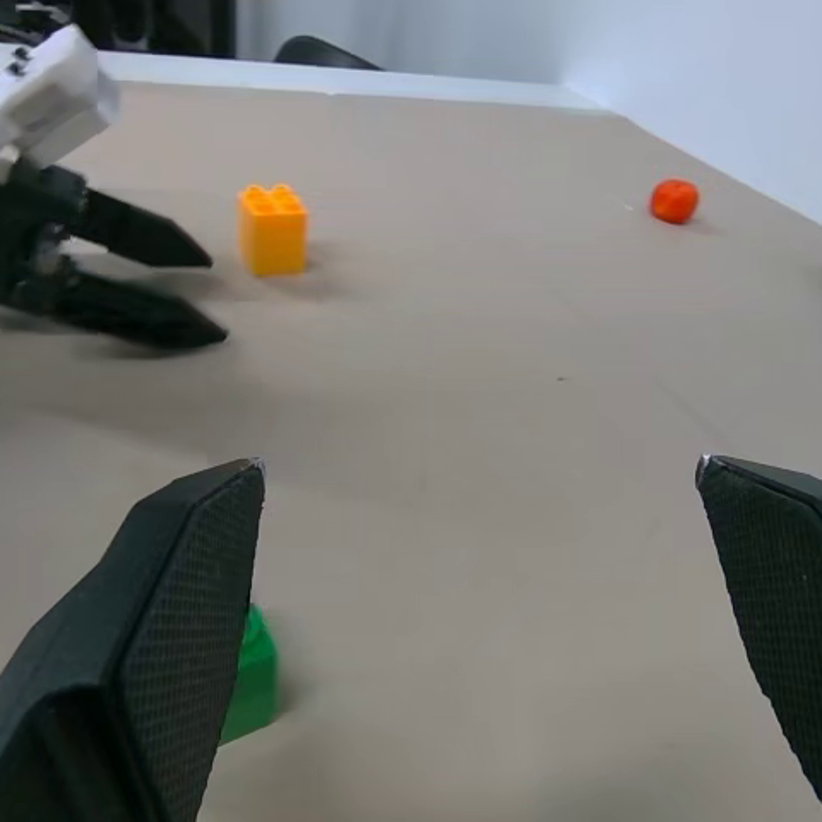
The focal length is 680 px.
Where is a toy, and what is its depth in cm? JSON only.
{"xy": [273, 214], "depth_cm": 35.9}
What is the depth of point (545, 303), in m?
0.416
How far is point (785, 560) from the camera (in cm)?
7.9
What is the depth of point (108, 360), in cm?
29.8
